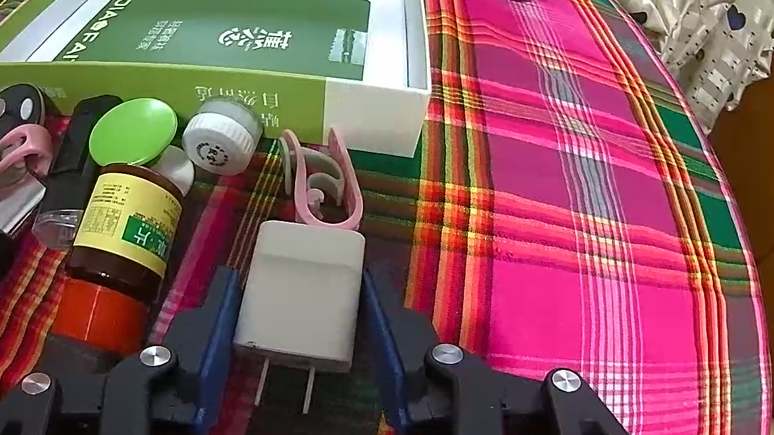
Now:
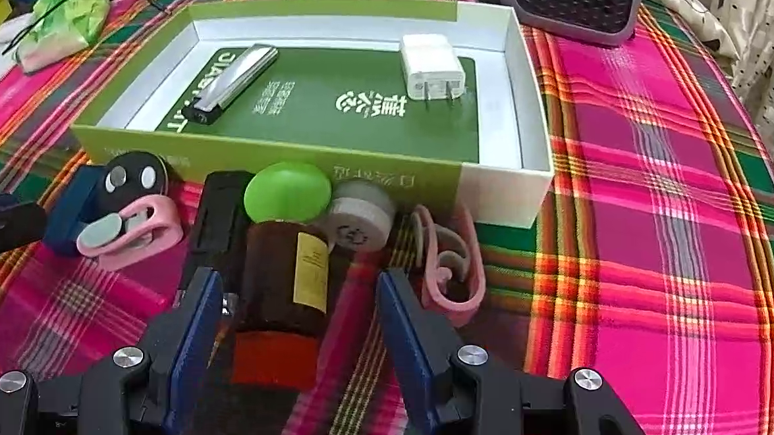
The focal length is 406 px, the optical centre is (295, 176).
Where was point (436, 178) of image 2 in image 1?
[300, 95]
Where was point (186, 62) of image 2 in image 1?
[84, 8]
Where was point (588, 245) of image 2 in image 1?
[481, 175]
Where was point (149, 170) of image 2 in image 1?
[27, 101]
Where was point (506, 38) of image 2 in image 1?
out of view
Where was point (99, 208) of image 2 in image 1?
out of view
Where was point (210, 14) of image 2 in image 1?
out of view
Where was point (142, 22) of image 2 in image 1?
out of view
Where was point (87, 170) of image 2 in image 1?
out of view
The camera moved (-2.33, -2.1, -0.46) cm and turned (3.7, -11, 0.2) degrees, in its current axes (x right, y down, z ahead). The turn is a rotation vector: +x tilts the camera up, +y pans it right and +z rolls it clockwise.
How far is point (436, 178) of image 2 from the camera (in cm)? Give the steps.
Match in image 1: (300, 95)
Lens distortion: small
Corrected for the turn = (300, 95) rotated by (-3.7, 11, -0.2) degrees = (378, 120)
Parallax in x = 378 - 436 = -58 px
Pixels from centre = 378 - 295 = 83 px
Depth = (focal length * move right - pixels from centre * move ahead) / parallax = (406 * (-2.33) - 83 * (-0.46)) / (-58) = (-945.98 - (-38.18)) / (-58) = -907.8 / (-58) = 15.7 cm
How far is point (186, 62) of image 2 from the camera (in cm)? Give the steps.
Match in image 1: (84, 8)
Lens distortion: too large to triangulate
Estimated depth ~ 29.1 cm
